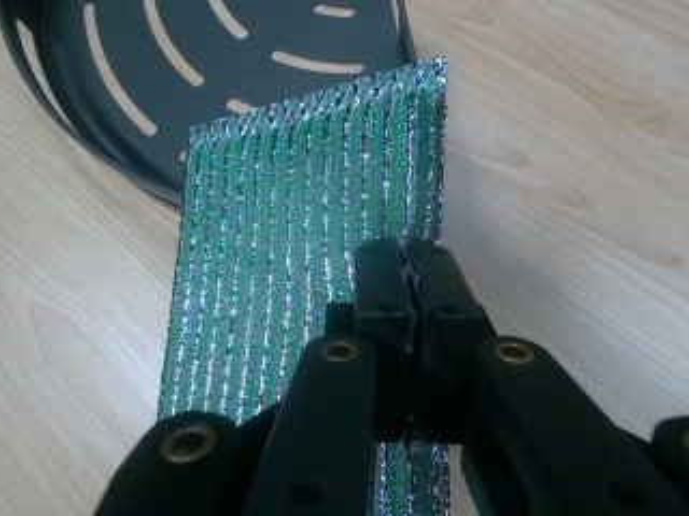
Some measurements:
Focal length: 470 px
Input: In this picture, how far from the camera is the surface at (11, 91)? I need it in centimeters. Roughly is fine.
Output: 29
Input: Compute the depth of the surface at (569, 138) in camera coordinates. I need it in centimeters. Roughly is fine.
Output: 24
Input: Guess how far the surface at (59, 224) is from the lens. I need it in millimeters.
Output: 260
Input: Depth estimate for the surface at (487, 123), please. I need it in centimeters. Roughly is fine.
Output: 25
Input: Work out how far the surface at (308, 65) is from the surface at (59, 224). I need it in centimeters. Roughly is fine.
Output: 17
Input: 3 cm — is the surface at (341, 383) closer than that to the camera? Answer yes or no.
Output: no
